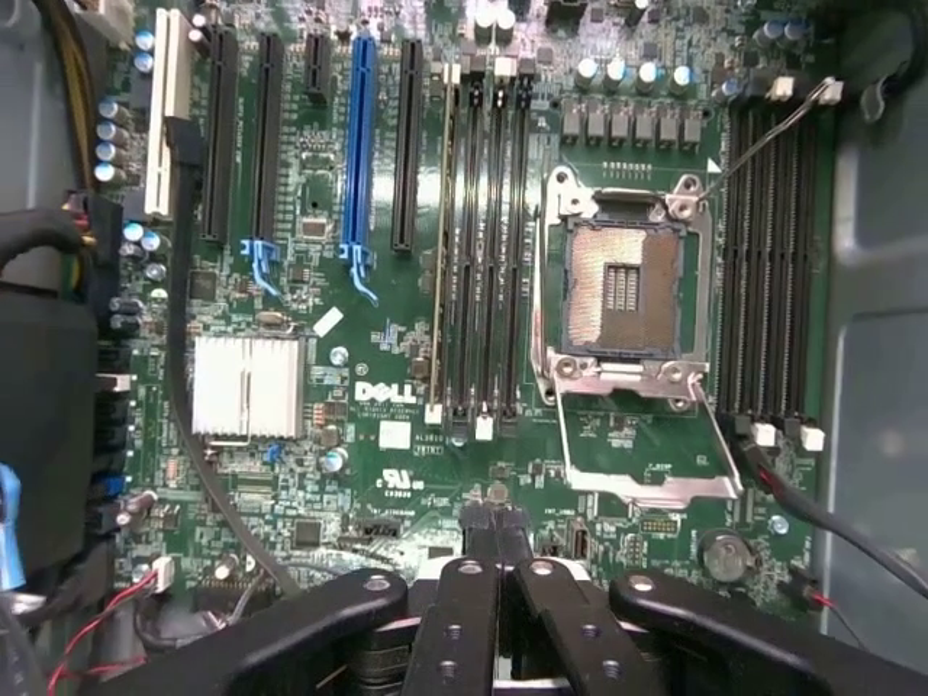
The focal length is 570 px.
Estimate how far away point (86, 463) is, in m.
0.220
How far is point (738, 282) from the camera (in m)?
0.245
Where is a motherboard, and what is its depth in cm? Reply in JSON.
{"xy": [487, 279], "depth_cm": 24.6}
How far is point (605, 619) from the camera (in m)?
0.088
